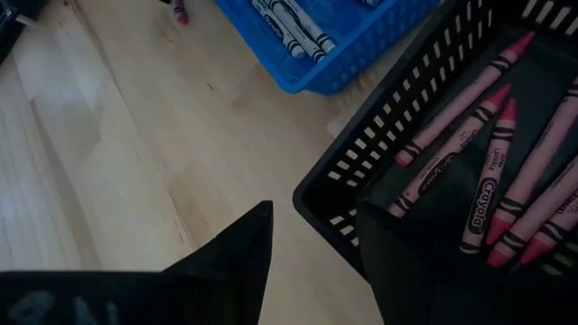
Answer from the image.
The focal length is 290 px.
1. how much do we shift the wrist sideways to center the fingers on the black tray located at <383, 187>
4.4 centimeters to the right
2. tcp to the black tray located at <383, 187> along the approach axis, how far
6.0 centimeters
